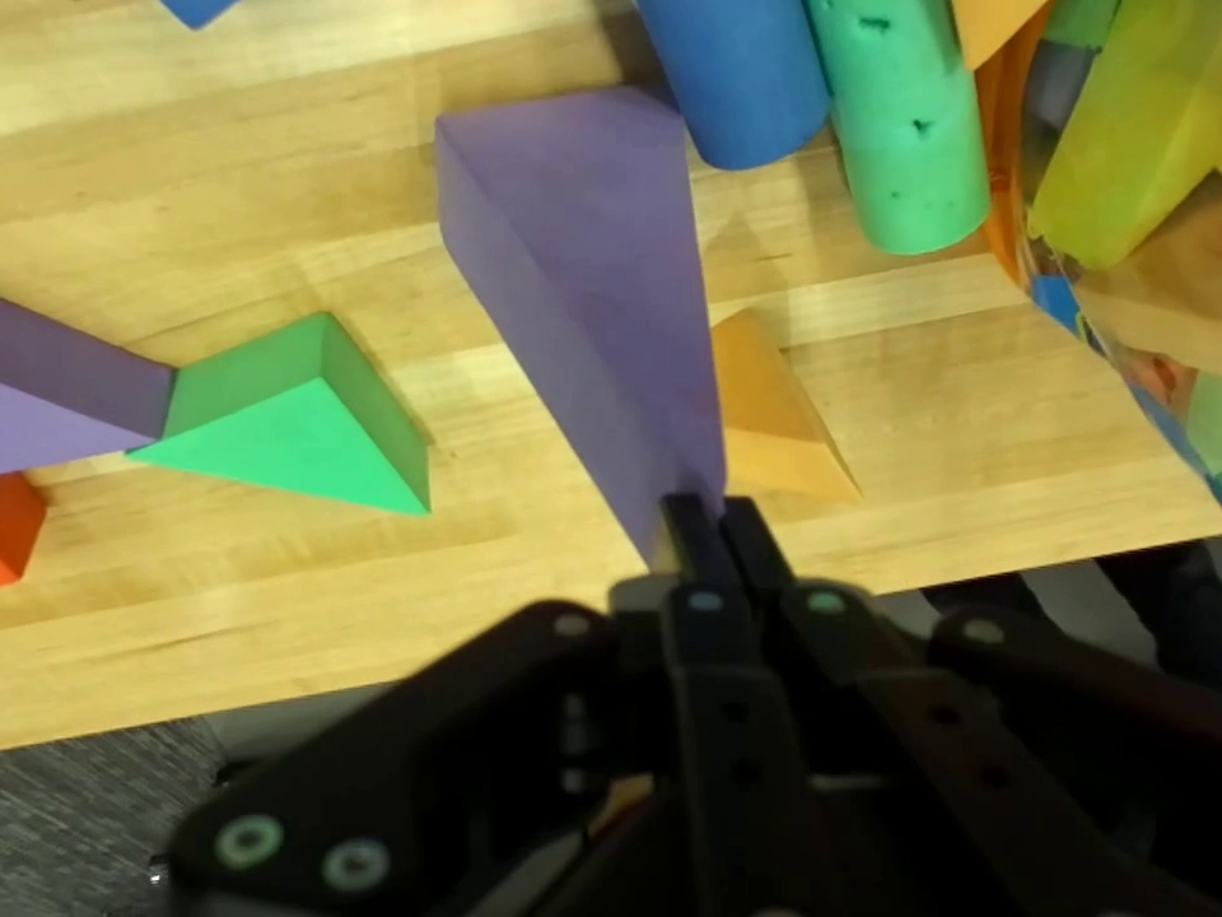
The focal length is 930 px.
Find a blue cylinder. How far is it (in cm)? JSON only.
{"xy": [740, 82], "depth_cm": 23.6}
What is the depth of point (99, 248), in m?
0.287
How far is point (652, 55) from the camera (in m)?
0.264
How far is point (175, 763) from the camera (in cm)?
233.3
